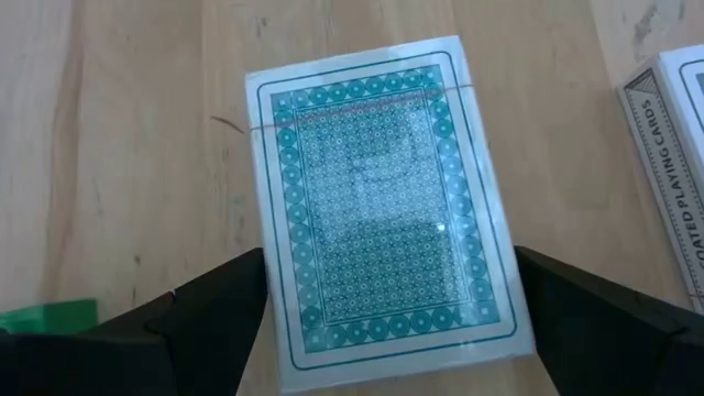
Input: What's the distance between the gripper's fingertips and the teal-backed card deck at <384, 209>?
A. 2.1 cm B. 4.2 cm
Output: A
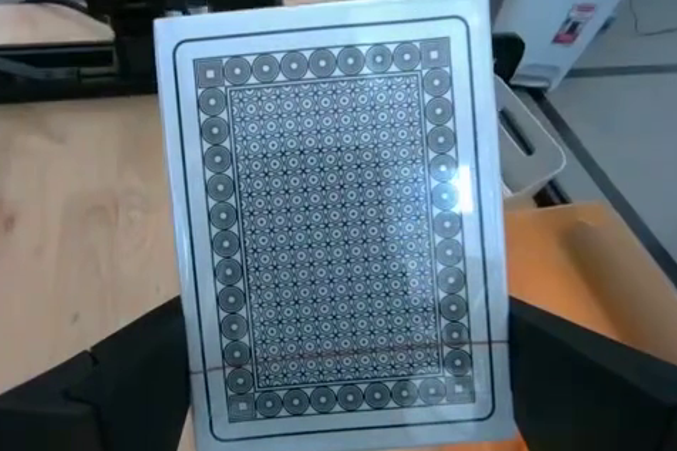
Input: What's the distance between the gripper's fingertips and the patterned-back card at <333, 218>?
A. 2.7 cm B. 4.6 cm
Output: A
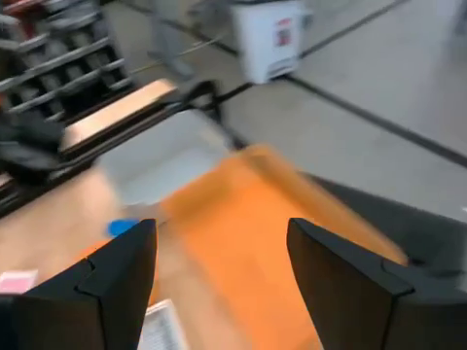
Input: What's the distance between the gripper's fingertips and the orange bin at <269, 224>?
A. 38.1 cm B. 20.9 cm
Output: A
